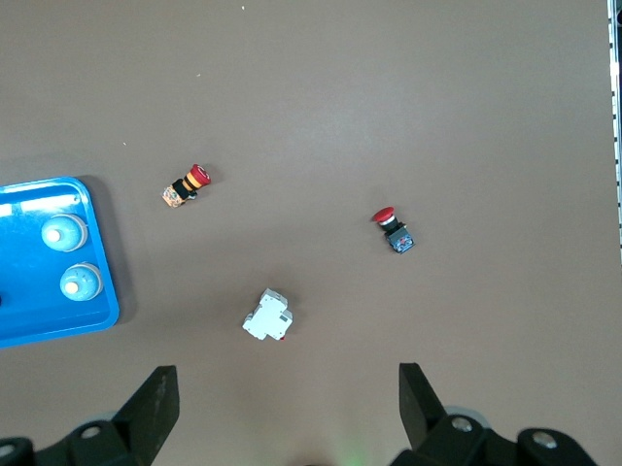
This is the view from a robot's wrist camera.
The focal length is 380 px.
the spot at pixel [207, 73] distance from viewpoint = 0.608 m.
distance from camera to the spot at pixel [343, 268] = 0.671 m.
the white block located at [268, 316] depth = 0.645 m.
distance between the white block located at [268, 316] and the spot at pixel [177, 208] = 0.243 m.
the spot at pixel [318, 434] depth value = 0.721 m.
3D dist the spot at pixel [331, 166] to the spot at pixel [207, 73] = 0.253 m.
